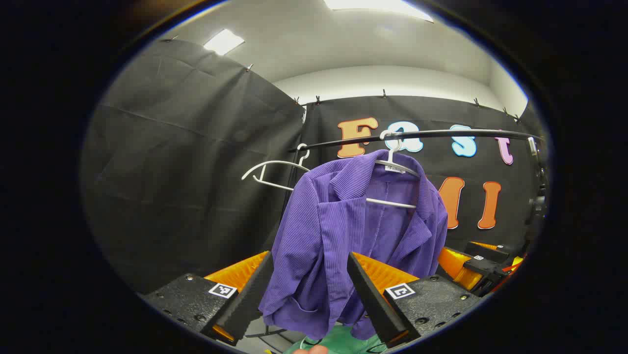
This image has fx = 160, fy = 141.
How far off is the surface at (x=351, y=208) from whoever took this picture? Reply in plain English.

The distance between the camera and the surface at (x=351, y=208) comes out to 278 mm.

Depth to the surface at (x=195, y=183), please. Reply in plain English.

Along the camera's viewing axis, the surface at (x=195, y=183) is 559 mm out.

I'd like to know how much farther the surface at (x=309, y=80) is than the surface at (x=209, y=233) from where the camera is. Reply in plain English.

The additional distance from the camera to the surface at (x=309, y=80), beyond the surface at (x=209, y=233), is 1455 mm.

